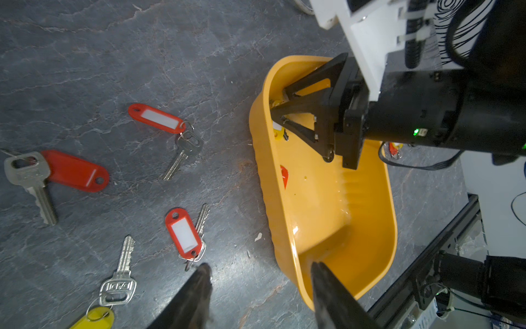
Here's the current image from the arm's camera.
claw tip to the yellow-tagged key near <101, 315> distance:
15.8 cm
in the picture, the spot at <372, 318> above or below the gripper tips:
below
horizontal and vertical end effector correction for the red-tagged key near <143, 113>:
left: 10.9 cm, then up: 5.1 cm
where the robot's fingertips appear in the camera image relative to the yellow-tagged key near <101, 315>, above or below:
above
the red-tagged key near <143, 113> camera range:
17.1 cm
